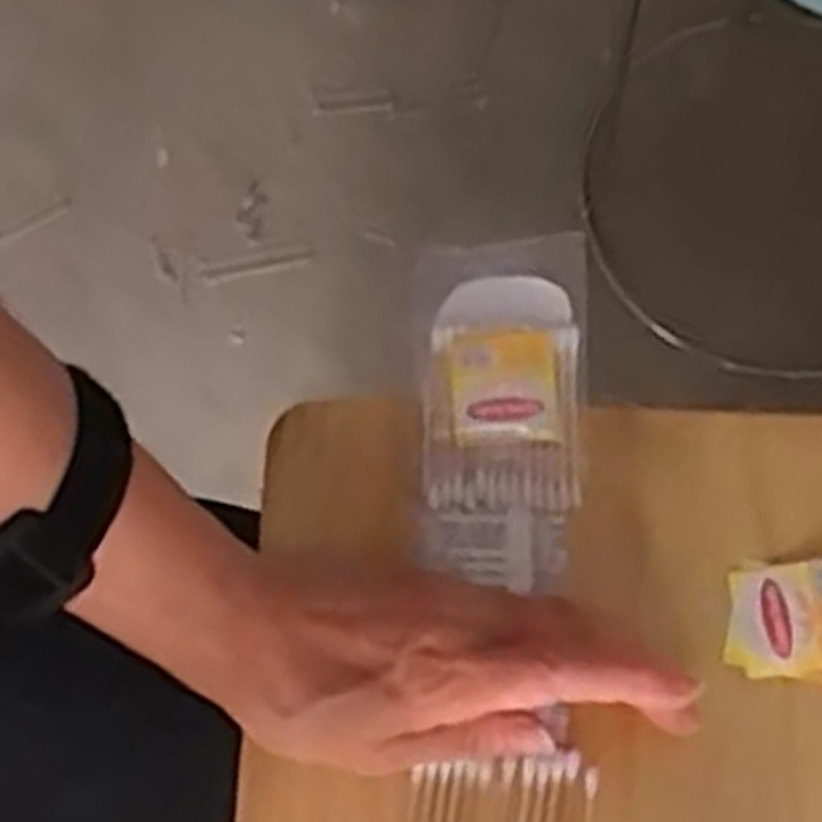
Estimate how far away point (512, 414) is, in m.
0.497
